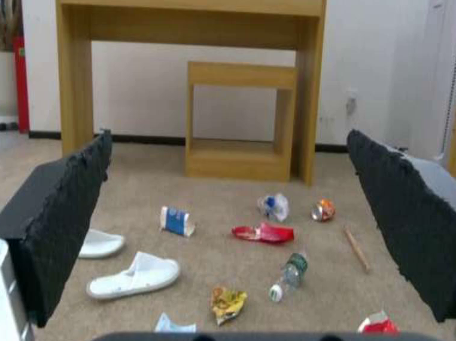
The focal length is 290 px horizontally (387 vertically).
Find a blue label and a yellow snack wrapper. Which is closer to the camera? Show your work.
Blue label: pixel (176, 217), depth ≈ 108.5 cm
Yellow snack wrapper: pixel (228, 302), depth ≈ 76.4 cm
Depths: 76.4 < 108.5
Answer: yellow snack wrapper
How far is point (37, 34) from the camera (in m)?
2.066
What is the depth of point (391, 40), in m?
2.091
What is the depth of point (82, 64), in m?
1.718
